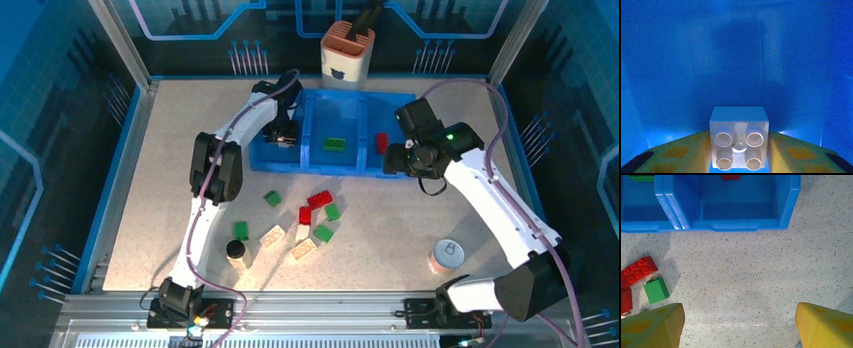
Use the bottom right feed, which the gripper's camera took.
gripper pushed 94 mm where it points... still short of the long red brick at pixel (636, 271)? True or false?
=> True
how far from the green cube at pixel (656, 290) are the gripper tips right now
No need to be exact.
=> 24 cm
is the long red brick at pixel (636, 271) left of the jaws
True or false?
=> True
